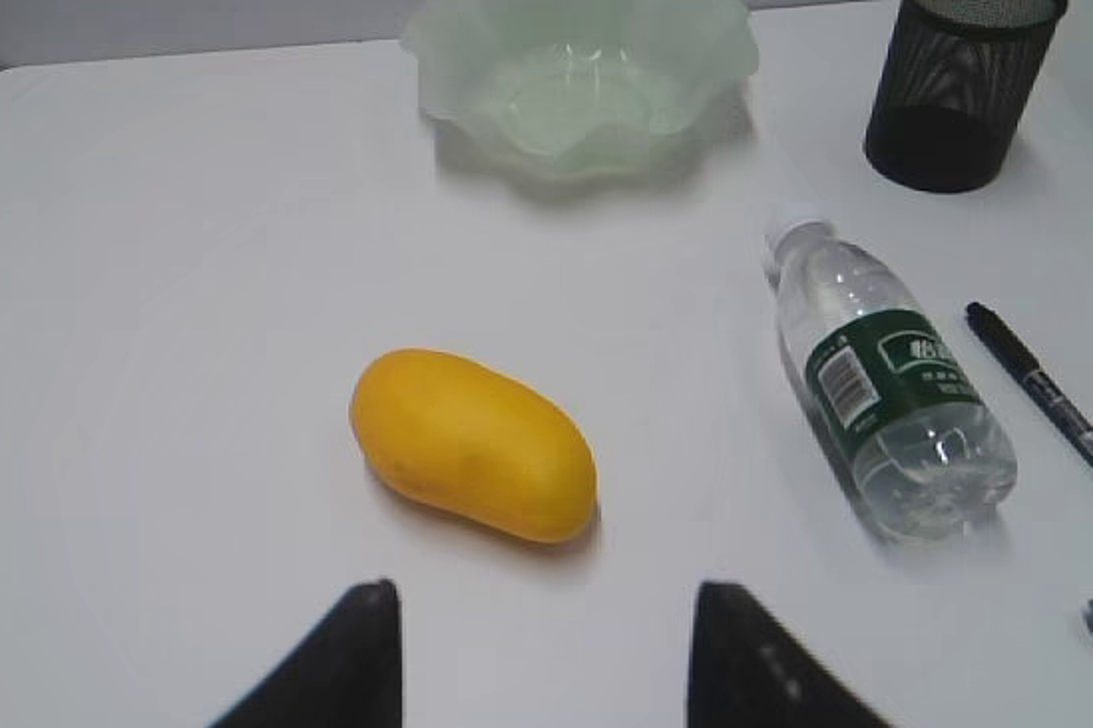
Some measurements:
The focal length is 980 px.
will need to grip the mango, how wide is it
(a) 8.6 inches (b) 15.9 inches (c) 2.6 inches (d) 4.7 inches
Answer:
c
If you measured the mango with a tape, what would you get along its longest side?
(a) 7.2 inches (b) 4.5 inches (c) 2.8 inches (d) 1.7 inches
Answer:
b
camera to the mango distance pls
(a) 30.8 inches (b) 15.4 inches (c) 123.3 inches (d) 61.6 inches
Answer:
b
